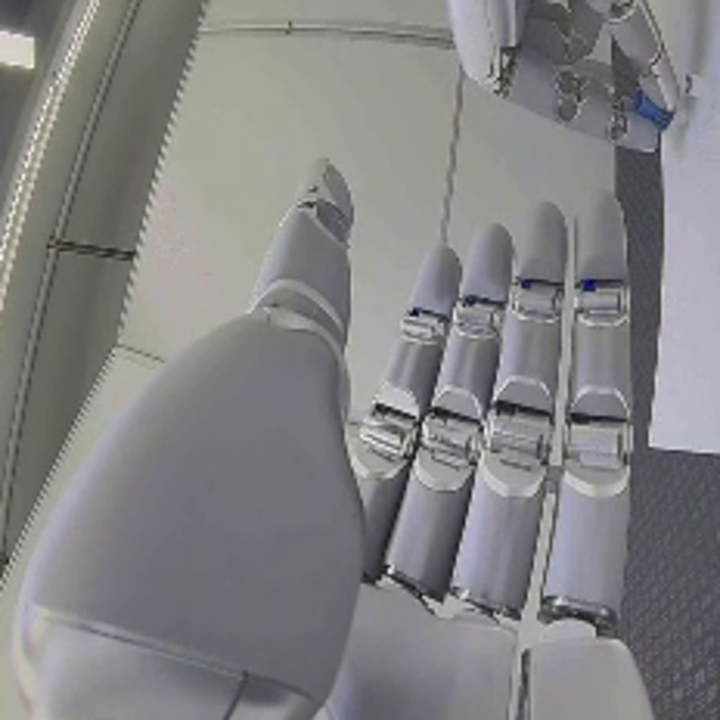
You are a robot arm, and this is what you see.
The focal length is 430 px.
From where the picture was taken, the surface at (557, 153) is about 100.2 centimeters away.
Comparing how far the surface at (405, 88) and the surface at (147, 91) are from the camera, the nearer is the surface at (405, 88).
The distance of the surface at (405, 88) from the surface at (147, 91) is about 153.1 centimeters.
